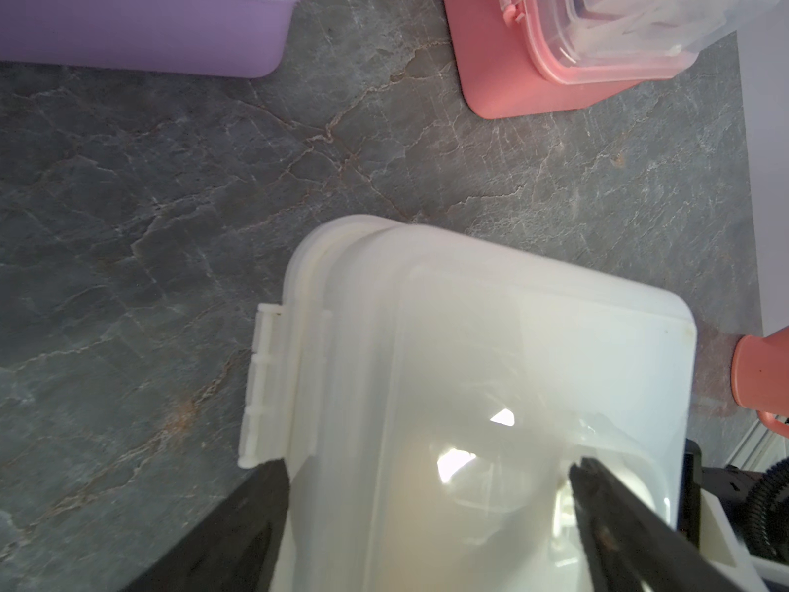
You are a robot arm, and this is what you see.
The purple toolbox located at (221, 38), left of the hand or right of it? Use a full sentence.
Measured against the claw, the purple toolbox located at (221, 38) lies left.
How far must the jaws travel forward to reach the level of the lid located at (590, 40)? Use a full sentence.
The approach depth from the fingertips to the lid located at (590, 40) is about 14.1 cm.
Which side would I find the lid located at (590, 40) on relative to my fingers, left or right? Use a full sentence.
Aligning the TCP with the lid located at (590, 40) requires a shift to the right.
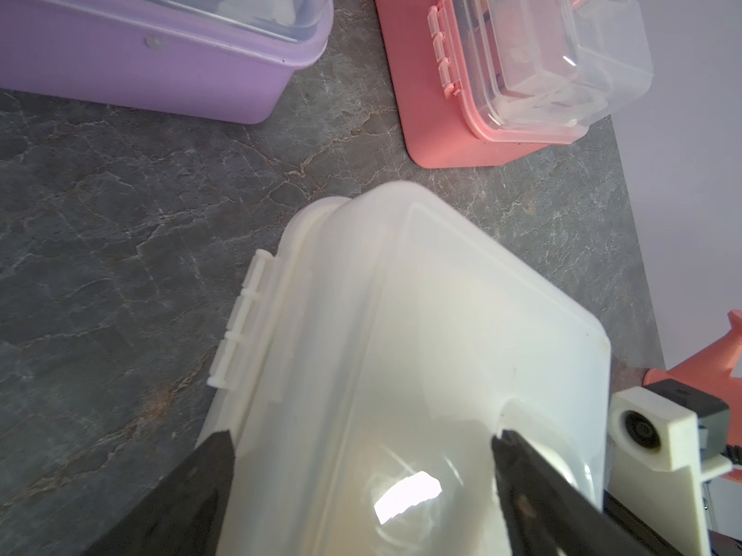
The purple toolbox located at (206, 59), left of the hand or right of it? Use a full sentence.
Measured against the claw, the purple toolbox located at (206, 59) lies left.
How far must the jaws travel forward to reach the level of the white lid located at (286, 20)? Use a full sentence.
The approach depth from the fingertips to the white lid located at (286, 20) is about 9.9 cm.
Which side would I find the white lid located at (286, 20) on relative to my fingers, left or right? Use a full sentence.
Aligning the TCP with the white lid located at (286, 20) requires a shift to the left.
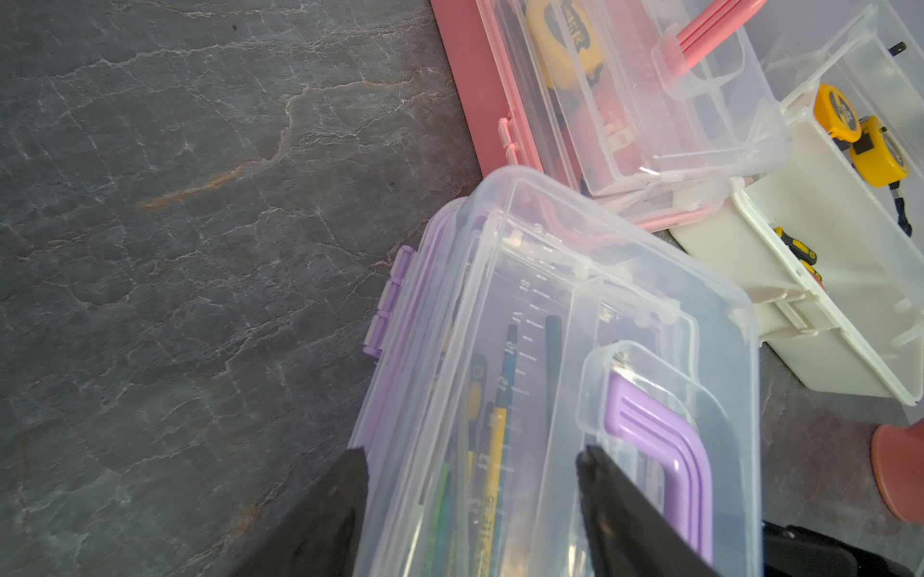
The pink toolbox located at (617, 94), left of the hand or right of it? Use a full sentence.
Measured against the claw, the pink toolbox located at (617, 94) lies right.
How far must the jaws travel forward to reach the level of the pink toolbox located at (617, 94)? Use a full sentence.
The approach depth from the fingertips to the pink toolbox located at (617, 94) is about 12.9 cm.
